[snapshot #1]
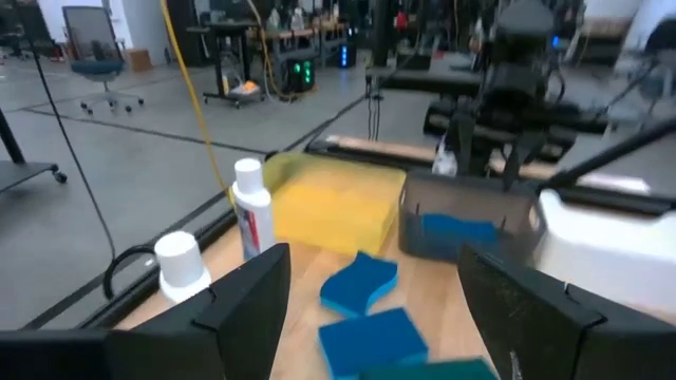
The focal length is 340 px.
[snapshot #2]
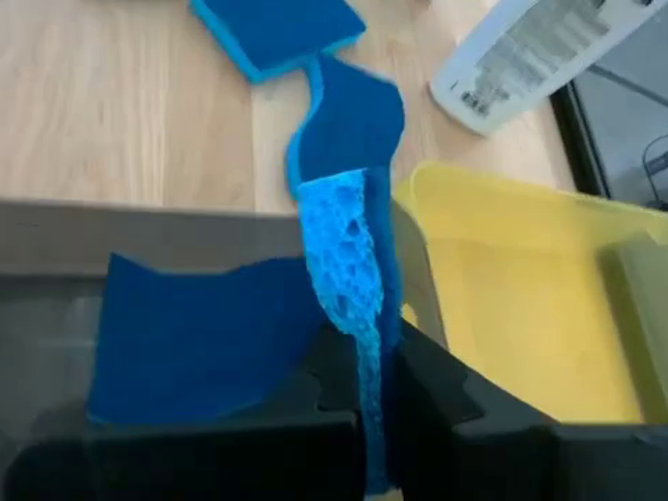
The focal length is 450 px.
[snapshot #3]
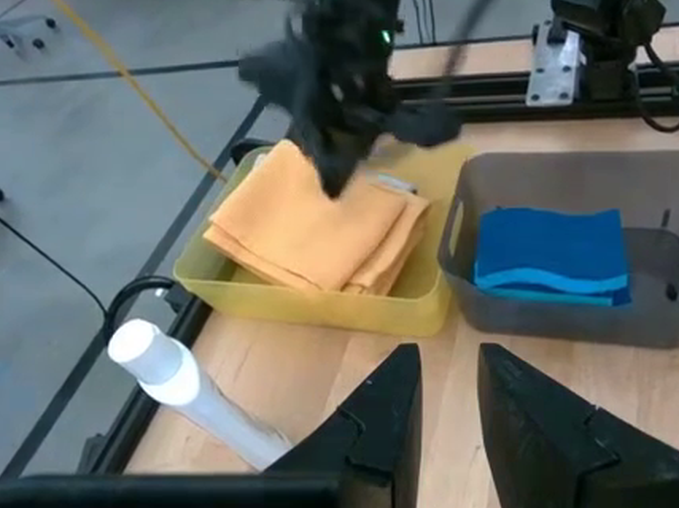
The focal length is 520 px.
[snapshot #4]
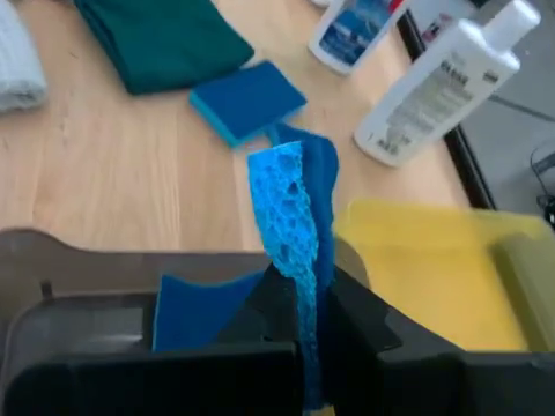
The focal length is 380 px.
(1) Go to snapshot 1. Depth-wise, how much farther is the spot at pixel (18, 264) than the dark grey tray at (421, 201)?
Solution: 45.8 in
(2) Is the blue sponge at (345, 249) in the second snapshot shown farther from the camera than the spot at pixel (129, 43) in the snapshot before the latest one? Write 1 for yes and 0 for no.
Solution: 0
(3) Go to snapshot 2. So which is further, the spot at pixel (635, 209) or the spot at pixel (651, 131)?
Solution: the spot at pixel (651, 131)
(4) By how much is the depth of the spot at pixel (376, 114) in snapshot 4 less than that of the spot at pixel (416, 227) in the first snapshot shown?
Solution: 3.7 in
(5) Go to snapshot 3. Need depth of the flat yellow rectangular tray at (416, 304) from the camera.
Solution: 15.2 in
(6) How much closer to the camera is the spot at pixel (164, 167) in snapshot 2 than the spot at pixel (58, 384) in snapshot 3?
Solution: 61.1 in
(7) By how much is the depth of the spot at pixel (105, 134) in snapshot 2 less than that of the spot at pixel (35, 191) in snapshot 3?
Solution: 99.0 in
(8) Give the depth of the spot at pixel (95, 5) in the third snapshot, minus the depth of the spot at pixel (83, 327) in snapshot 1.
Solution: 163.7 in
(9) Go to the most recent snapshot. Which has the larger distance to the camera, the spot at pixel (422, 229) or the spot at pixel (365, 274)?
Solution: the spot at pixel (422, 229)
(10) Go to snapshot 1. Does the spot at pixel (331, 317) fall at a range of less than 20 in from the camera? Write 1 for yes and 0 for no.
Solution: 1
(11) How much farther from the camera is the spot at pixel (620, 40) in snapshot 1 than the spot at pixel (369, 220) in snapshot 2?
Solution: 155.1 in
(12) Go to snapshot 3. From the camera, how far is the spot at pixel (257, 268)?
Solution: 18.9 in
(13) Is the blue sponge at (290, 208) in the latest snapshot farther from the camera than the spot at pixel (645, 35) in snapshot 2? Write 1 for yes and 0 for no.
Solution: 0
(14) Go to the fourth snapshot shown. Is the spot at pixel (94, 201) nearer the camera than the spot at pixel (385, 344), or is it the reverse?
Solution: the spot at pixel (385, 344)
